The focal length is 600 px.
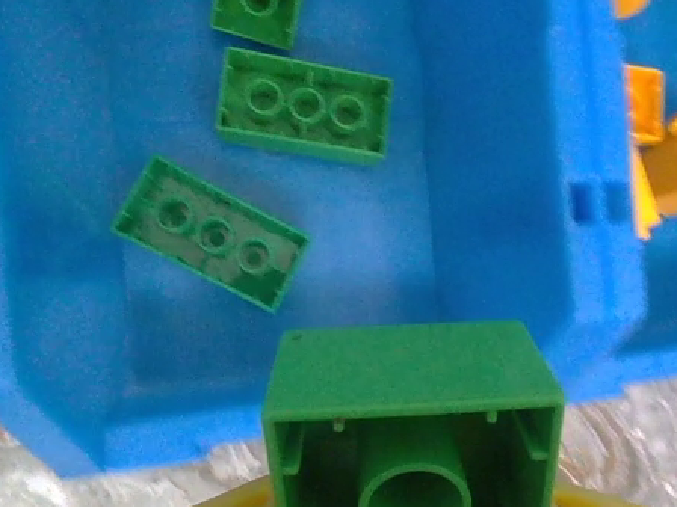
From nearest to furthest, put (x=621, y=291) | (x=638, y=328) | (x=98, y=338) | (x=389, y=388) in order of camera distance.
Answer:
(x=389, y=388) → (x=621, y=291) → (x=98, y=338) → (x=638, y=328)

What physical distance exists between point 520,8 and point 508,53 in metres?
0.01

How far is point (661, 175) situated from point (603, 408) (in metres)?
0.11

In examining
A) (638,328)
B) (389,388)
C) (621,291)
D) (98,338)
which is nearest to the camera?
(389,388)

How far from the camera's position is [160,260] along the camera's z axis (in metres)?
0.24

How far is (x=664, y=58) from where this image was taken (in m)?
0.28

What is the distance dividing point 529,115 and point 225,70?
0.12 metres

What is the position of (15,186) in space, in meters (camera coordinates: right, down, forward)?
(-0.073, -0.015, 0.143)

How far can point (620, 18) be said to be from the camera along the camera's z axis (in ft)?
0.92

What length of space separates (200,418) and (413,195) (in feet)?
0.42

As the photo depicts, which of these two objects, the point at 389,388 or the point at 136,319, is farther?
the point at 136,319

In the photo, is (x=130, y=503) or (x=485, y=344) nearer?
(x=485, y=344)

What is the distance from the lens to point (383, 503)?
75 millimetres

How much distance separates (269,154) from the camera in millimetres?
250

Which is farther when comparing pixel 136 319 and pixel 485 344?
pixel 136 319

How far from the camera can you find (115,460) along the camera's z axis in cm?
18.3

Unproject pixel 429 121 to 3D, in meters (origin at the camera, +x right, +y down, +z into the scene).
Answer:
(0.039, -0.056, 0.254)

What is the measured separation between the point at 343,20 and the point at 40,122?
0.14 metres

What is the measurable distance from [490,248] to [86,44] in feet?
0.51

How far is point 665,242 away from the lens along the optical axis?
0.27 metres

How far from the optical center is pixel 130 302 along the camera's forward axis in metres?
0.24

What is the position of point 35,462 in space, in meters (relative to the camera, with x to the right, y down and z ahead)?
(-0.115, 0.080, 0.233)

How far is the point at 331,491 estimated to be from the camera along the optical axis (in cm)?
8.2
